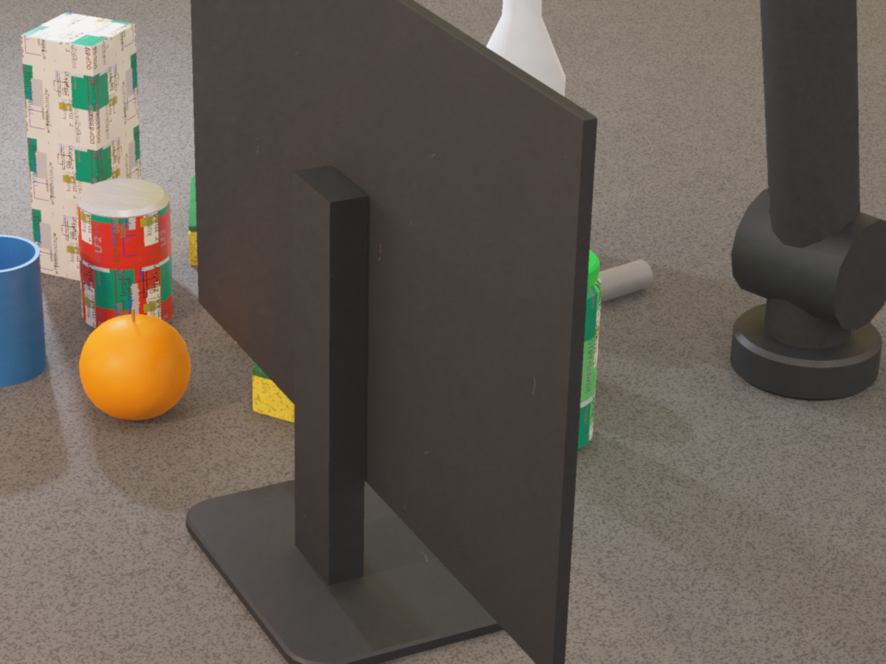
[INFO] the mug at [21, 312] z distance from camera: 5.5 feet
[INFO] the can at [125, 250]/the monitor at [394, 323] farther from lens: the can
[INFO] the box at [77, 124] depth from viewpoint: 5.9 feet
[INFO] lens-to-point [462, 268] distance: 4.0 feet
[INFO] point [5, 4] depth estimate: 8.3 feet
[INFO] point [166, 23] or point [318, 443] farther away: point [166, 23]
